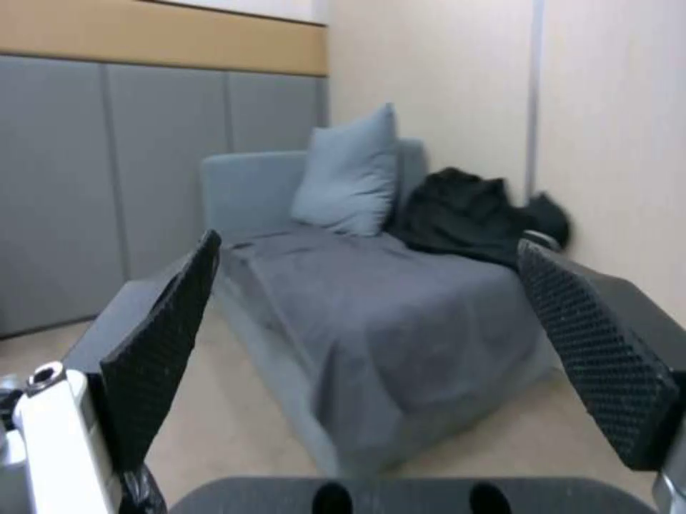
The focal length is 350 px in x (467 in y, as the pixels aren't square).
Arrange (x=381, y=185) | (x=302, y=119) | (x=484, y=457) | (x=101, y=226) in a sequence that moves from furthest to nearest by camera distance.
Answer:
(x=302, y=119)
(x=101, y=226)
(x=381, y=185)
(x=484, y=457)

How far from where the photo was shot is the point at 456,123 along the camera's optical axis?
1283mm

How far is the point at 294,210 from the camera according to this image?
5.575 ft

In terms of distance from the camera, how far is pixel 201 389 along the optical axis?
1084mm

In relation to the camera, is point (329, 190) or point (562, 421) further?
point (329, 190)

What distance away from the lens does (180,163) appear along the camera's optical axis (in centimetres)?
178.2

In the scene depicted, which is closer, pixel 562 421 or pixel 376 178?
pixel 562 421

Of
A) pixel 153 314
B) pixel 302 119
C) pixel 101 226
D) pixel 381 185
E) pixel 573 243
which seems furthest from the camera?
pixel 302 119

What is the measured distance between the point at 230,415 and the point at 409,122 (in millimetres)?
1103

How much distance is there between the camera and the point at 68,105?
1519mm

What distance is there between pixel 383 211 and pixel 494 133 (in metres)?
0.43

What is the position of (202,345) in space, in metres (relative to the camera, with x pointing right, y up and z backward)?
(-0.555, -0.252, -1.369)

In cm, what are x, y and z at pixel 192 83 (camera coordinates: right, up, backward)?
(-77.0, 67.1, -176.5)

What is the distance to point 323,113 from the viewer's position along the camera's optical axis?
2156mm

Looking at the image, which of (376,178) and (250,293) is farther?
(376,178)

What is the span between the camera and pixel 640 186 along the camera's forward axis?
0.84 metres

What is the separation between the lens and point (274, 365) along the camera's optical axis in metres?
1.00

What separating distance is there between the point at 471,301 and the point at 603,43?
0.62 meters

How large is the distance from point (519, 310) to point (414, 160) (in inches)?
26.43

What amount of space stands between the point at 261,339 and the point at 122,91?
121.8 centimetres

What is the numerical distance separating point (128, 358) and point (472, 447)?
85.2 centimetres

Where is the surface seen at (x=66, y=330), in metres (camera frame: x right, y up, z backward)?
(-1.263, -0.240, -1.573)

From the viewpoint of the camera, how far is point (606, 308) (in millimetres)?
84
